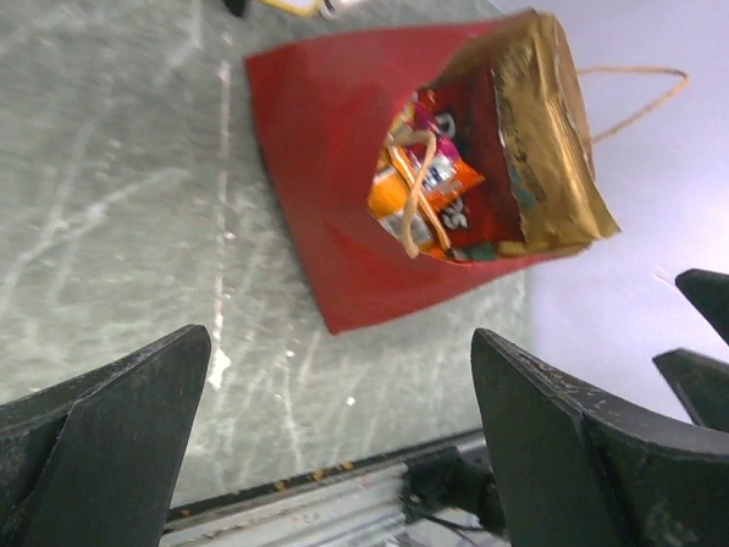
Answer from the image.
Query: Work out which of the point at [390, 216] and the point at [584, 338] is closer to the camera.
a: the point at [584, 338]
b: the point at [390, 216]
Result: b: the point at [390, 216]
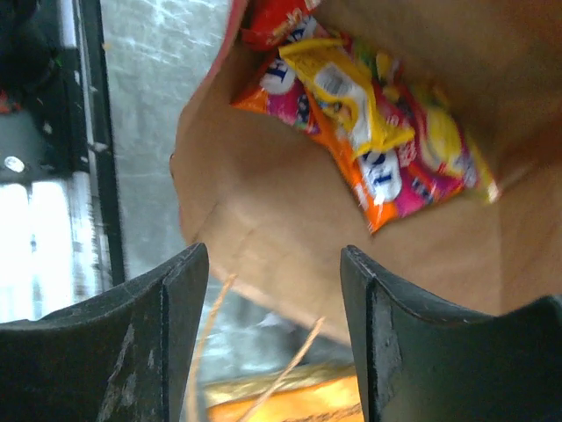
Query: Work out which of the point at [484, 217] and the point at [349, 275] is closer to the camera.
a: the point at [484, 217]
b: the point at [349, 275]
Result: b: the point at [349, 275]
